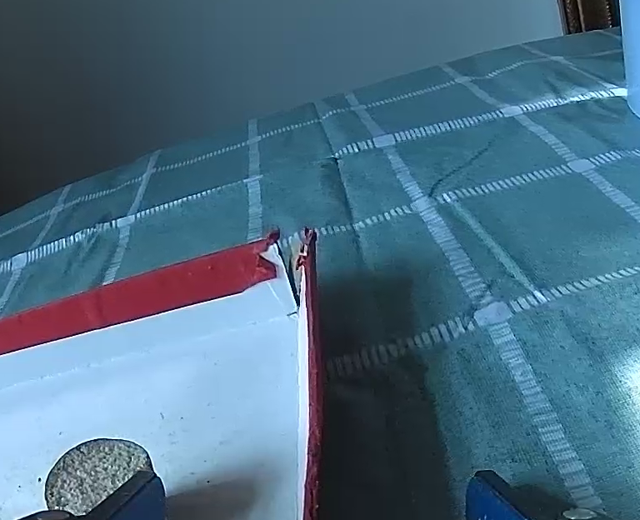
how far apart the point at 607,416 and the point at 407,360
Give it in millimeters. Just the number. 76
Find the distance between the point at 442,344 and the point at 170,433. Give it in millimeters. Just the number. 105
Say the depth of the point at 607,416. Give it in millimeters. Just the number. 170
